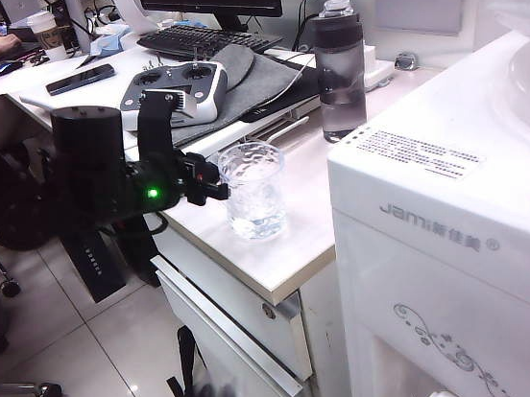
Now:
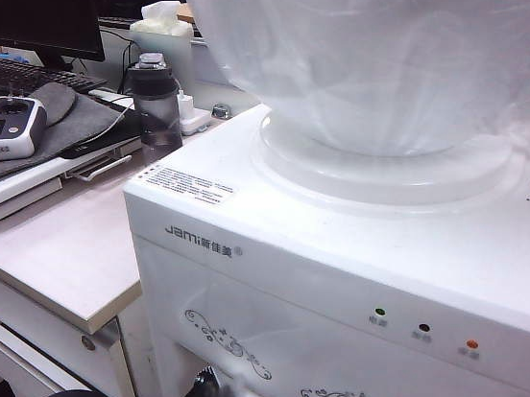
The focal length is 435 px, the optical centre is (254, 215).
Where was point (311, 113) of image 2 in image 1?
out of view
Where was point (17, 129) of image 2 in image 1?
[202, 94]
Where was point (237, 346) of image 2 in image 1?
[466, 359]
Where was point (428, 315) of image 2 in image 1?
out of view
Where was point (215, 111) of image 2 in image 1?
[398, 61]
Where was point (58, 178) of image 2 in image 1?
[238, 143]
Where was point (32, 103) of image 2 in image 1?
[214, 66]
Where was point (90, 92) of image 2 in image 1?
[266, 52]
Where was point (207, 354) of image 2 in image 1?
[419, 357]
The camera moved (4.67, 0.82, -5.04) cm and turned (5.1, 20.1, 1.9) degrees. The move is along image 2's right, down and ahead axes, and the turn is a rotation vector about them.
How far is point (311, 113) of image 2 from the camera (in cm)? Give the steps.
Match in image 1: out of view, so can't triangulate
Depth ≈ 27.0 cm
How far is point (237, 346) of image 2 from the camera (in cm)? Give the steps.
Match in image 1: (466, 359)
Lens distortion: small
Corrected for the turn = (466, 359) rotated by (-5.1, -20.1, -1.9) degrees = (307, 382)
Shift in x = 307 − 237 = 70 px
Pixels from centre = 307 − 254 = 53 px
Depth = (focal length × move right − pixels from centre × move ahead) / shift = (435 × 4.67 − 53 × (-5.04)) / 70 = (2031.45 − (-267.12)) / 70 = 2298.57 / 70 = 32.8 cm
